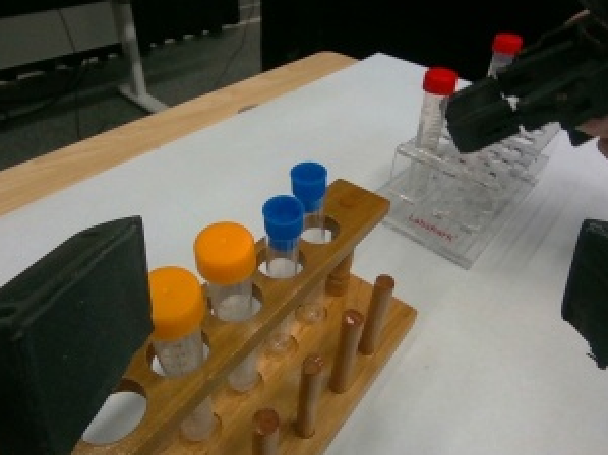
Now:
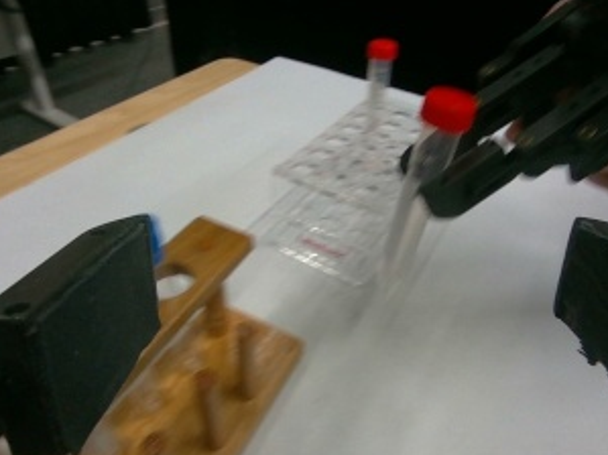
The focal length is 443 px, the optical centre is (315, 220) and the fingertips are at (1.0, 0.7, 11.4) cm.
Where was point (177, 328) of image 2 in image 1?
[320, 277]
